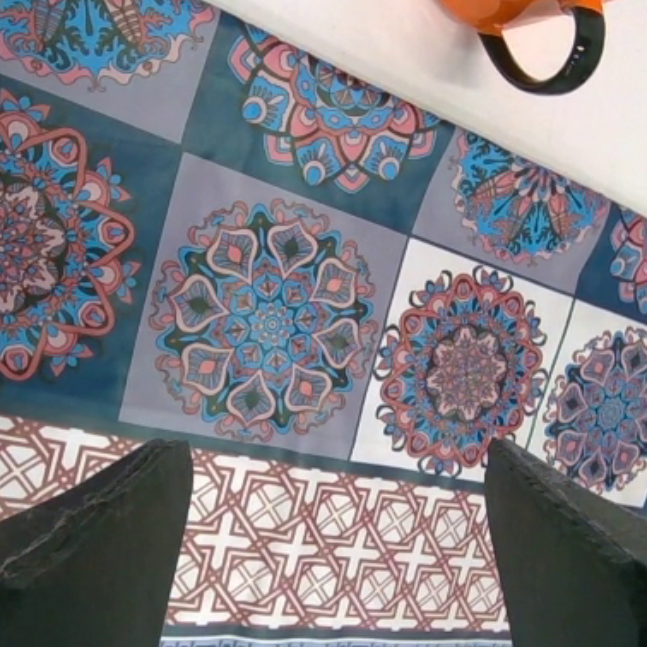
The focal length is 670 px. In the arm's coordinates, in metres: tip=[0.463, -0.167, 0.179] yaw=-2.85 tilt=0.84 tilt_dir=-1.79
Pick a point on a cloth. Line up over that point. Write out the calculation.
Cloth: pixel (219, 245)
Spot straight below the gripper: (162, 357)
Offset right in the picture ≈ 0.027 m
Offset up in the picture ≈ 0.047 m
Picture right, in the arm's axes = (cos(yaw), sin(yaw)) = (cos(-2.85), sin(-2.85)) = (-0.958, -0.287)
Picture up, in the arm's axes = (-sin(yaw), cos(yaw)) = (0.287, -0.958)
Move = offset right · picture right + offset up · picture up = 0.027 · (-0.958, -0.287) + 0.047 · (0.287, -0.958) = (-0.012, -0.053) m
Target = tip + move = (0.463, -0.167) + (-0.012, -0.053) = (0.451, -0.220) m
Length of the move = √((-0.012)² + (-0.053)²) = 0.054 m
Lined up before moving (within 0.02 m)? 0.054 ≥ 0.02, so no
